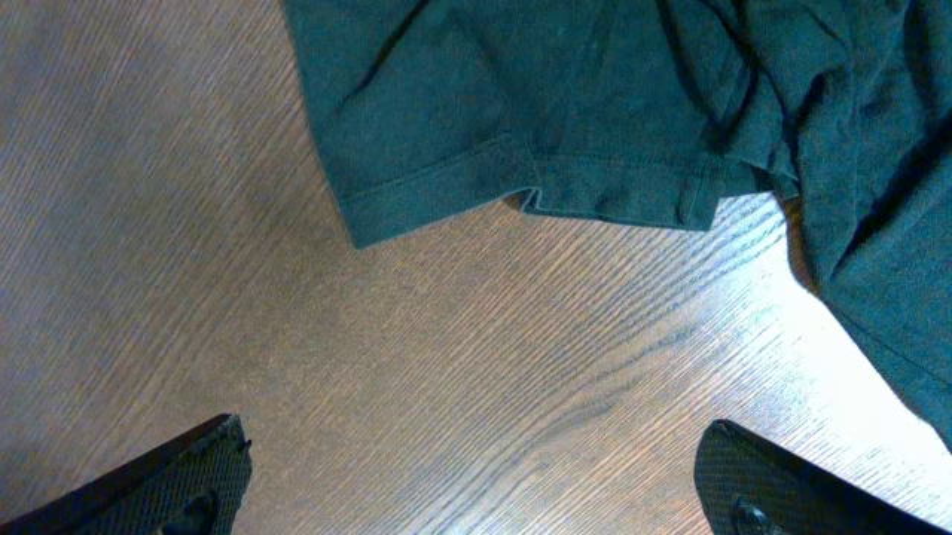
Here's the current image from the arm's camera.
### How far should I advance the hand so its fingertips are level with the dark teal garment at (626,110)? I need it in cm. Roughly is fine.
13 cm

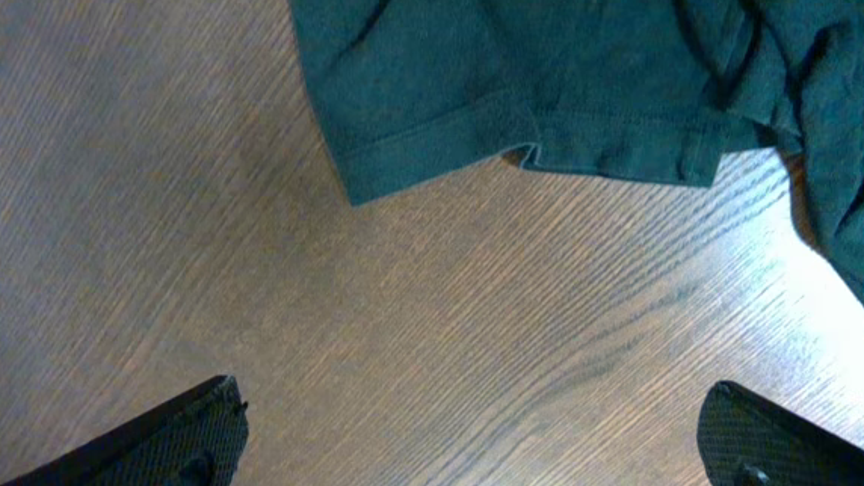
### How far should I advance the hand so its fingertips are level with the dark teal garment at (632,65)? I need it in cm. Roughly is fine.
13 cm

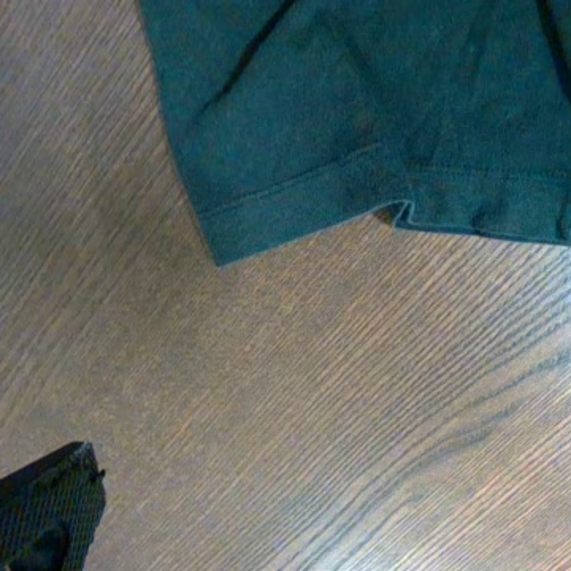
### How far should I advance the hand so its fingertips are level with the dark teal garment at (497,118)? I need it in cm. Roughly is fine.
13 cm

